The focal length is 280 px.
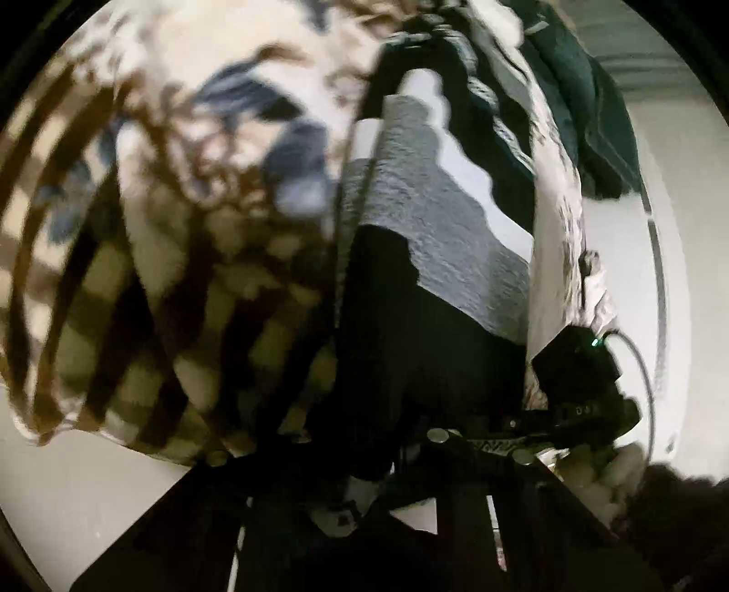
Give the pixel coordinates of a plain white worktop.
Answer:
(675,228)

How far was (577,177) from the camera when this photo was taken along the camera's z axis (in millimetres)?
726

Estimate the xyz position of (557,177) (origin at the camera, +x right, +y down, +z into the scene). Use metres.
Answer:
(0.429, -0.297, 0.473)

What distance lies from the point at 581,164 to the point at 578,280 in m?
0.536

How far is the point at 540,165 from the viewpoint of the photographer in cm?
38.6

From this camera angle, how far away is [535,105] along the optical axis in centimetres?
43.5

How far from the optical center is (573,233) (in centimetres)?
55.9

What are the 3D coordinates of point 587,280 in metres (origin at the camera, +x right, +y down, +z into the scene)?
(0.627, -0.082, 0.614)

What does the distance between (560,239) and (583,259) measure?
31.1 cm

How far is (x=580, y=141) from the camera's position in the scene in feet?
2.054

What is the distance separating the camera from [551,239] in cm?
40.8

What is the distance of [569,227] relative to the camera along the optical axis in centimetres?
52.4

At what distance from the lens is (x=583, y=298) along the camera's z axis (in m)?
0.610
